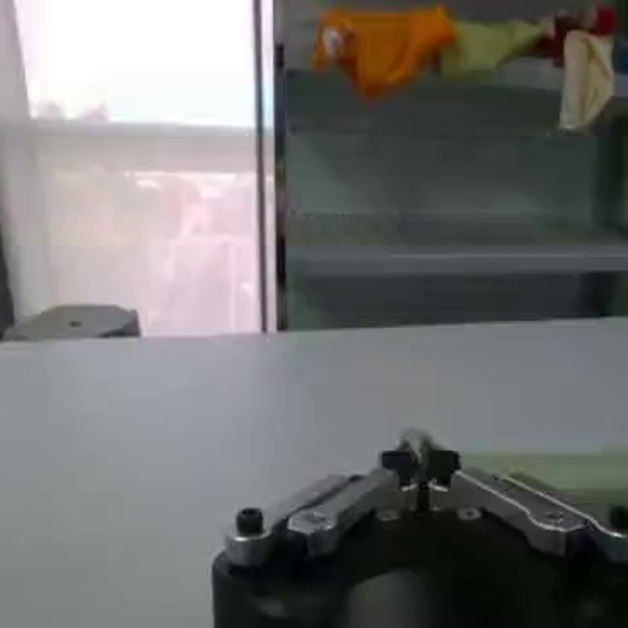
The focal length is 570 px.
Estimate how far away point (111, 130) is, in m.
1.41
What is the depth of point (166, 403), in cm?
39.1
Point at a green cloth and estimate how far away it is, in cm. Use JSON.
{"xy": [487, 45], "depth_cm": 97.6}
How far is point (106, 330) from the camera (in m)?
1.31
